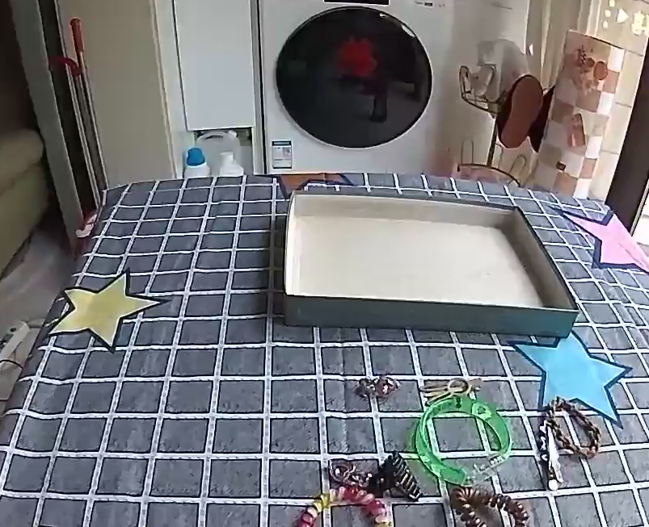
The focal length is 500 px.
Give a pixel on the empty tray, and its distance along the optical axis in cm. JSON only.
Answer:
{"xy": [425, 313], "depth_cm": 45.1}

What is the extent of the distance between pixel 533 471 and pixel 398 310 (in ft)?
0.607

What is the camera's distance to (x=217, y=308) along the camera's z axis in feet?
1.575

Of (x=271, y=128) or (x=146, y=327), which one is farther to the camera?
(x=271, y=128)

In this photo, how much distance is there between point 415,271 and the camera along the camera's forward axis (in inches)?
21.16

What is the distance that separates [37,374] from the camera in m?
0.396

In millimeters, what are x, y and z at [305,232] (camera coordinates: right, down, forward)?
(-23, -38, 599)

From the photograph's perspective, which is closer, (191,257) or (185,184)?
(191,257)

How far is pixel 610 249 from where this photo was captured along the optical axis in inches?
24.88

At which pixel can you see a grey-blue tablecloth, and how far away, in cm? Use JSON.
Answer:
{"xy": [145, 449], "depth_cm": 34.2}

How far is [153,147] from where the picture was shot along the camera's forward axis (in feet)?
4.449

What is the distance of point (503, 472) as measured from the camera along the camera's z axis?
33.8 cm

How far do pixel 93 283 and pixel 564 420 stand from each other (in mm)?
496

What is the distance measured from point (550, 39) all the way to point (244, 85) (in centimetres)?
101.9

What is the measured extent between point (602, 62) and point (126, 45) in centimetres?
120.4

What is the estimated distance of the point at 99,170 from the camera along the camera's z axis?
4.279 ft

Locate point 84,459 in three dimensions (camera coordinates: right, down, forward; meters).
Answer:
(-0.186, 0.145, 0.330)

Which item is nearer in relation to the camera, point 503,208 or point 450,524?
point 450,524

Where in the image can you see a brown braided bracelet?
[574,429]

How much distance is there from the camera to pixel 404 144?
171.2 centimetres

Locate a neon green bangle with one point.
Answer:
[461, 438]
